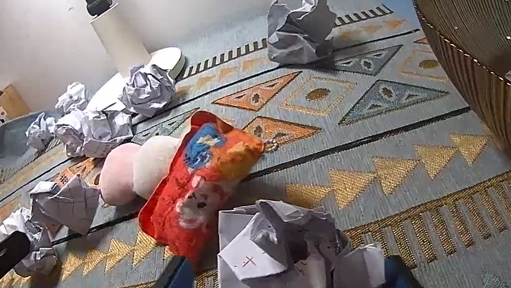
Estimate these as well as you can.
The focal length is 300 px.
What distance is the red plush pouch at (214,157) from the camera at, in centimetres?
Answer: 14.8 centimetres
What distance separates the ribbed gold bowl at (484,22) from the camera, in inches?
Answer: 7.2 inches
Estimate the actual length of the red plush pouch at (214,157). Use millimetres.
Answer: 75 millimetres
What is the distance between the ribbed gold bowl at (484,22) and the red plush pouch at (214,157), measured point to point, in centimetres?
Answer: 23.6 centimetres
